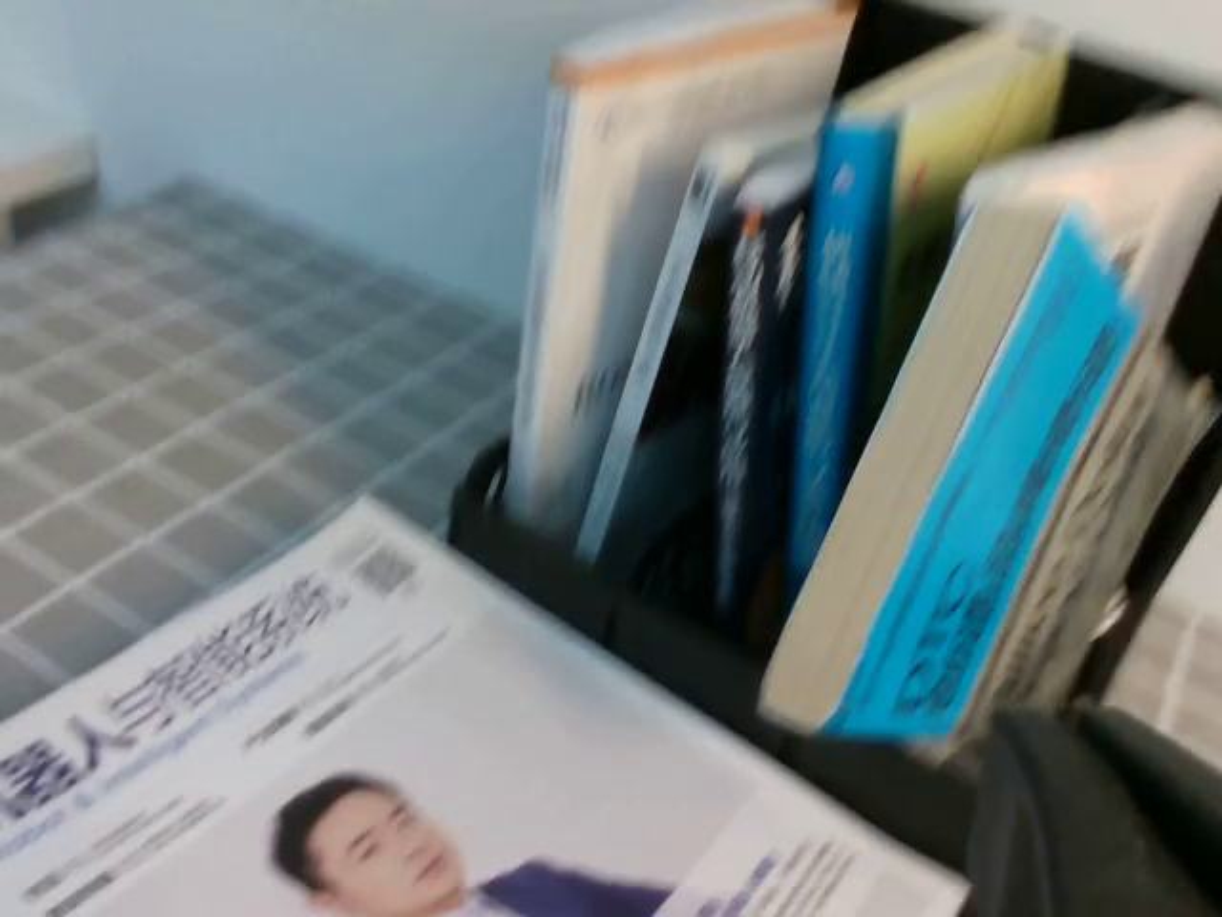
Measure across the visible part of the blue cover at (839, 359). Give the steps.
Physical span: about 2.3 cm
Endpoints: (801, 355), (865, 362)
Span in pixels = sqrt((865 - 801)^2 + (362 - 355)^2) = 64 px
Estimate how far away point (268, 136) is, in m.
0.79
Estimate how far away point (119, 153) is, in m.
0.88
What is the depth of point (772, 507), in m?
0.45
